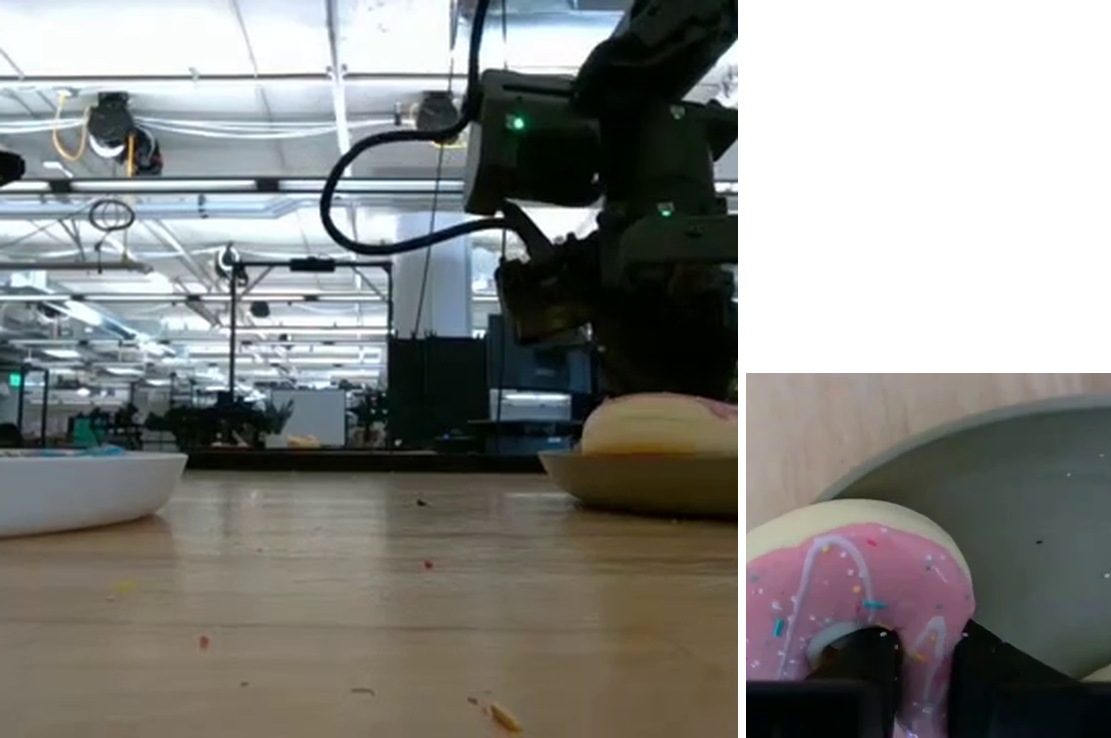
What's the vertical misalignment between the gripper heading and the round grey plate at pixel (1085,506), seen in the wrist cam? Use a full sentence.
Measured in the wrist cam image, the round grey plate at pixel (1085,506)'s vertical distance from the end effector's aim line is 0.036 m up.
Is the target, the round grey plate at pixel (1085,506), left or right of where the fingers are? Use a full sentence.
To line up with the round grey plate at pixel (1085,506), the gripper must shift right.
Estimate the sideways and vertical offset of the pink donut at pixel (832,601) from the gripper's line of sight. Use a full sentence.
The end effector points straight at the pink donut at pixel (832,601) after shifting 0.023 m to the left and 0.017 m up.
